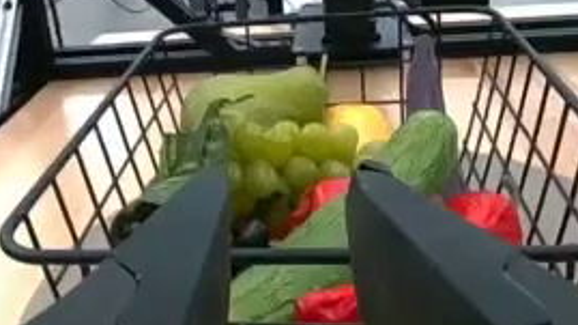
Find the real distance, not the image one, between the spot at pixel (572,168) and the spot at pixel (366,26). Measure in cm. approx. 28.8 cm
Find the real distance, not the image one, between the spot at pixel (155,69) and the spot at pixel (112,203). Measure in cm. approx. 30.5 cm
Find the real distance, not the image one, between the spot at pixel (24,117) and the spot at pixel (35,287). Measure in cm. approx. 31.2 cm
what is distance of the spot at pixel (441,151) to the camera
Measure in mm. approx. 335 mm
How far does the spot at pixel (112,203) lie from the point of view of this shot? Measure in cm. approx. 50.6 cm
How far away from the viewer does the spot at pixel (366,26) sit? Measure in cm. approx. 72.7 cm
